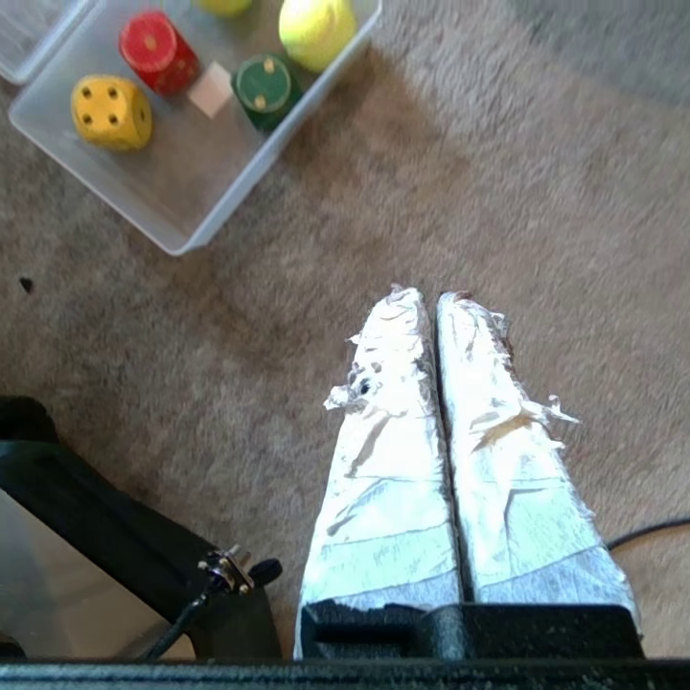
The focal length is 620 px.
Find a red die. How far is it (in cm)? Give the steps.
Position in the image: (155, 51)
Endpoints: (135, 71), (181, 37)
Span in the image = √((181 − 135)² + (71 − 37)²) = 57 px
True span ≈ 4.8 cm
Distance from the camera = focal length × true span ÷ span in the image = 620 × 4.8 ÷ 57 = 52.2 cm
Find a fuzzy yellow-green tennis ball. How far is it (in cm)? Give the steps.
Position in the image: (321, 34)
Endpoints: (280, 35), (354, 35)
Span in the image = 354 − 280 = 74 px
True span ≈ 6.2 cm
Distance from the camera = focal length × true span ÷ span in the image = 620 × 6.2 ÷ 74 = 51.9 cm
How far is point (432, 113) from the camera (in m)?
0.57
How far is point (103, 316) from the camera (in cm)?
58.8
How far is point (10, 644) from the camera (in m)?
0.36
